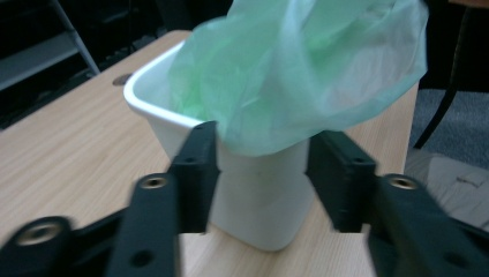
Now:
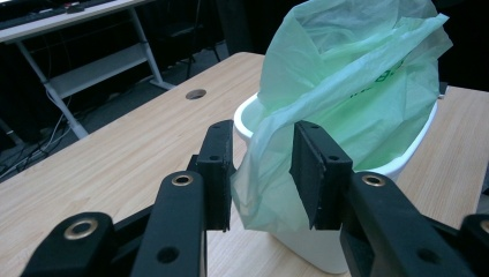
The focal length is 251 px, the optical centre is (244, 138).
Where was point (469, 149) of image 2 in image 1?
[397, 106]
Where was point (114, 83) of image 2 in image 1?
[43, 80]
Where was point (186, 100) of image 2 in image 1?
[112, 87]
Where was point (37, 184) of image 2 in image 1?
out of view
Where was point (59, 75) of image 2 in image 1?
out of view
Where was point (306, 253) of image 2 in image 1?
[242, 234]
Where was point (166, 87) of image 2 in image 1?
hidden
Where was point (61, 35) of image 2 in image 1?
out of view
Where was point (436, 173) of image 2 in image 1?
[369, 133]
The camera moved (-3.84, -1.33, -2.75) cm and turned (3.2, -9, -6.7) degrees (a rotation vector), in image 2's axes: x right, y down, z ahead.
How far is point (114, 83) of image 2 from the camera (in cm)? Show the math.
Match in image 1: (43, 80)
Lens distortion: small
Corrected for the turn = (43, 80) rotated by (-3.2, 9, 6.7) degrees = (109, 81)
Parallax in x = 109 - 114 = -5 px, too small to triangulate
Depth ≈ 215.2 cm
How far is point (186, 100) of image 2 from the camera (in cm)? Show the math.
Match in image 1: (112, 87)
Lens distortion: small
Corrected for the turn = (112, 87) rotated by (-3.2, 9, 6.7) degrees = (165, 93)
Parallax in x = 165 - 186 = -21 px
Pixels from centre = 165 - 244 = -79 px
Depth = (focal length · move right - pixels from centre · move ahead) / parallax = (251 · (-3.84) - (-79) · (-2.75)) / (-21) = (-963.84 - 217.25) / (-21) = -1181.09 / (-21) = 56.2 cm
